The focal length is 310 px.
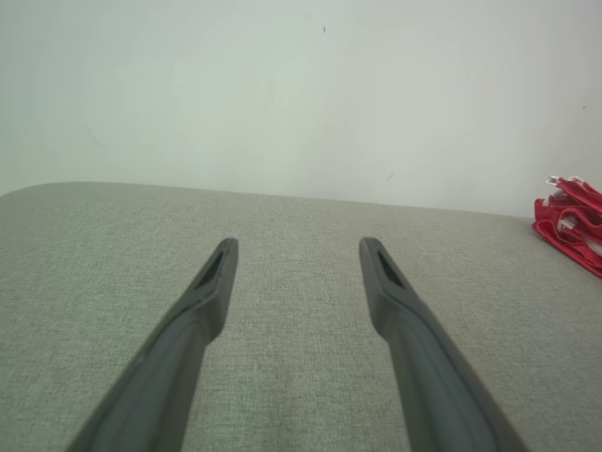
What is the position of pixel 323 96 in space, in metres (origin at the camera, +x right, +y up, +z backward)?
(0.038, 0.224, -0.520)

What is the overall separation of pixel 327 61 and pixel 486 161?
0.376 meters

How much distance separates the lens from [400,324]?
0.073 metres

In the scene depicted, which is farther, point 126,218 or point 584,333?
point 126,218

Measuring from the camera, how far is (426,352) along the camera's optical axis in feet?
0.212

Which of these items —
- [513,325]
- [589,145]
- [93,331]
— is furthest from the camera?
[589,145]

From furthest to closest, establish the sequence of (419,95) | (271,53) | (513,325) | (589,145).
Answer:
(589,145), (419,95), (271,53), (513,325)

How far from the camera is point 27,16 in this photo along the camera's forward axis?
419 mm

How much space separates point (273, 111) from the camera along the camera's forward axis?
0.522 m

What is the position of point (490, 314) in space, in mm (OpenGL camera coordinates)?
(159, -75, -259)

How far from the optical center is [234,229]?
318 millimetres

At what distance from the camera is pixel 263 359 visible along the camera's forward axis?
0.196m

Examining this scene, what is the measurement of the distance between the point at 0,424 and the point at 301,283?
198mm

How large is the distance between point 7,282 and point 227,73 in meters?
0.410

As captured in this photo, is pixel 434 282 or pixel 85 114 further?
pixel 85 114

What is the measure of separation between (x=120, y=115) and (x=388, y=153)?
0.482 metres

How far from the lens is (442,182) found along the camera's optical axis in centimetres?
62.2

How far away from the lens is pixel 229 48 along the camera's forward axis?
472mm

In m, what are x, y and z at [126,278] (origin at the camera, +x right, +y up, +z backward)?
(-0.138, -0.042, -0.238)

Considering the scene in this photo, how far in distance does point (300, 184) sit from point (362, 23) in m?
0.288

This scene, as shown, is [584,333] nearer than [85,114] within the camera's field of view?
Yes

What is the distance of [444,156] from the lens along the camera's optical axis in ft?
1.955

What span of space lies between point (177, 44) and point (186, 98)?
0.269ft
